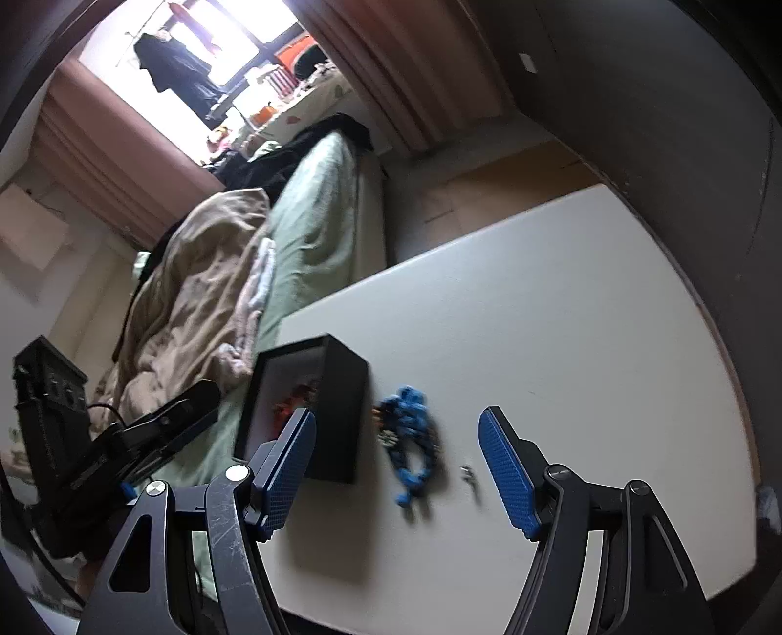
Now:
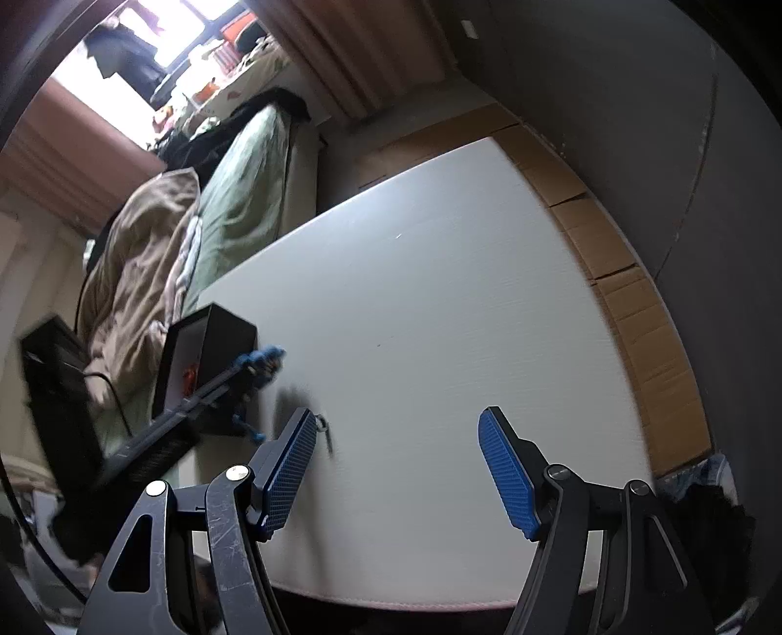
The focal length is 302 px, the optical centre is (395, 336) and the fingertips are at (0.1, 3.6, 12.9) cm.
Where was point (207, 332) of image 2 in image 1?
[325, 366]
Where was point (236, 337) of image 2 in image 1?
[351, 373]
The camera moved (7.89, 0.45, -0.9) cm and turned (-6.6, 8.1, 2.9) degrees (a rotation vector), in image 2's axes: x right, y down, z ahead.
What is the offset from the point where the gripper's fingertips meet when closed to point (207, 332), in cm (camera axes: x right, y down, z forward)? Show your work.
In image 1: (325, 366)
Lens distortion: too large to triangulate
Depth ~ 22.8 cm
Right of the camera ~ -16.5 cm
Down from the camera ~ -0.3 cm
Offset = (right, down, depth) - fingertips = (-16.5, -0.3, 22.8) - (0.1, 3.6, 12.9) = (-16.6, -3.9, 9.9) cm
Between the fingers? no
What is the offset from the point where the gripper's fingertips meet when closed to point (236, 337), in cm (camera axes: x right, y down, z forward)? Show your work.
In image 1: (351, 373)
Lens distortion: too large to triangulate
Depth ~ 26.0 cm
Right of the camera ~ -15.2 cm
Down from the camera ~ 0.2 cm
Offset = (right, down, depth) - fingertips = (-15.2, 0.2, 26.0) - (0.1, 3.6, 12.9) = (-15.3, -3.4, 13.1) cm
Between the fingers? no
